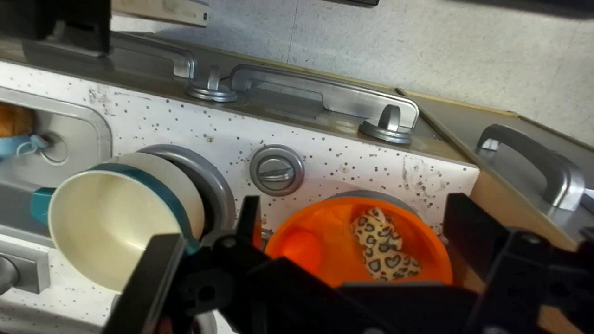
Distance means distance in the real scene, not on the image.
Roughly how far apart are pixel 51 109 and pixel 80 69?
0.163 feet

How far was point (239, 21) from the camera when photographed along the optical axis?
83.8 centimetres

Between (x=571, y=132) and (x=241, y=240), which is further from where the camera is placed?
(x=571, y=132)

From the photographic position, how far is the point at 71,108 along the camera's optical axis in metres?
0.339

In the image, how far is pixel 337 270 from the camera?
0.344 metres

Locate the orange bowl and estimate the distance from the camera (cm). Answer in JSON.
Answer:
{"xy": [334, 265], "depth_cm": 34.3}

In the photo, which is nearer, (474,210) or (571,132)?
(474,210)

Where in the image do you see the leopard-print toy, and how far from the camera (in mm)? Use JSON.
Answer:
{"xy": [387, 253], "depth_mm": 286}

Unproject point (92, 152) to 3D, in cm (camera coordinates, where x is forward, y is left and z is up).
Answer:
(42.6, 25.4, 1.8)

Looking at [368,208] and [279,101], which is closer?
[368,208]

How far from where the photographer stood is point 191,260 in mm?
112

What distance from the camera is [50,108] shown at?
13.47 inches

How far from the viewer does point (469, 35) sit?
2.570ft

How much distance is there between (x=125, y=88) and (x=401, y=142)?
27.4cm

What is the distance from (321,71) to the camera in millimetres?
854

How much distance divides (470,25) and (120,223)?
0.812 metres

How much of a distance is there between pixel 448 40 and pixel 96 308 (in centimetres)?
85.2

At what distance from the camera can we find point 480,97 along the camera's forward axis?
32.53 inches

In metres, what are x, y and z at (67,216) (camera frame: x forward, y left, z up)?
(0.309, 0.208, -0.045)
